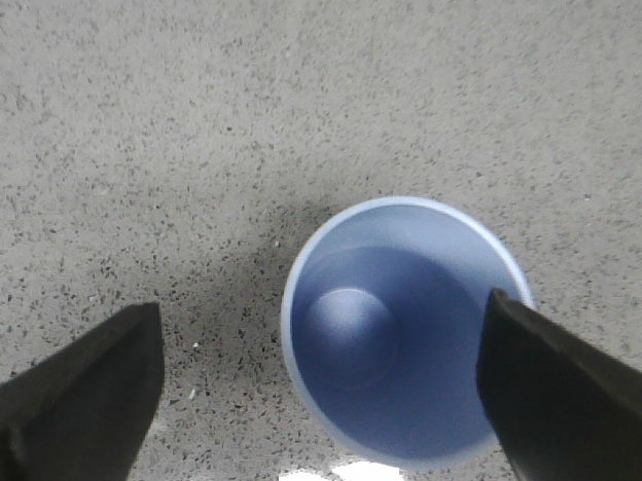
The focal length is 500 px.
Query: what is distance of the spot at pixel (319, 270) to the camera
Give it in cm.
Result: 21.5 cm.
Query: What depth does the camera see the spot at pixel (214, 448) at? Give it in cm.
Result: 23.2 cm.
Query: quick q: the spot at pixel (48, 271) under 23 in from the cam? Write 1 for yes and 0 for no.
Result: 1
